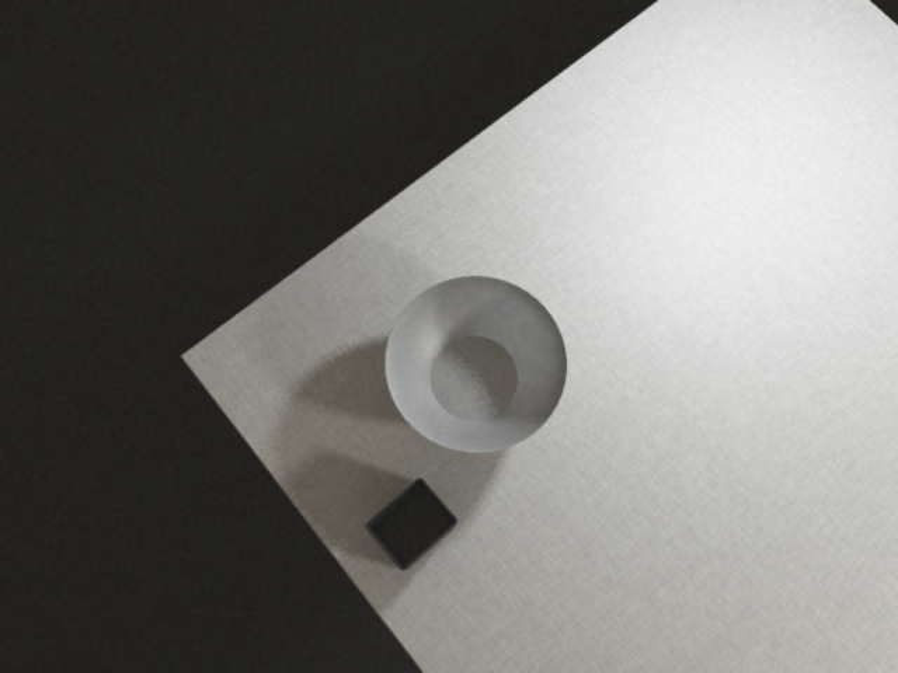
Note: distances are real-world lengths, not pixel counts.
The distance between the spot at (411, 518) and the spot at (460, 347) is 9.7 inches.
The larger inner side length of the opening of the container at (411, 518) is 3.5 inches.
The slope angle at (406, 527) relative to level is 0°.
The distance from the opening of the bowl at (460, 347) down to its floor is 3.7 inches.
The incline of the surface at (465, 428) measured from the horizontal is 47°.
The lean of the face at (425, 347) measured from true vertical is 42°.
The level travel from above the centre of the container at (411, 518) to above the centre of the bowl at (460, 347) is 8.7 inches.
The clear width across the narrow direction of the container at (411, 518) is 2.8 inches.
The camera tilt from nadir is 16°.
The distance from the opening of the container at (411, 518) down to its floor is 2.6 inches.
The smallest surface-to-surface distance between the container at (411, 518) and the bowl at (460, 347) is 1.9 inches.
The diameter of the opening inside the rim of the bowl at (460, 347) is 9.3 inches.
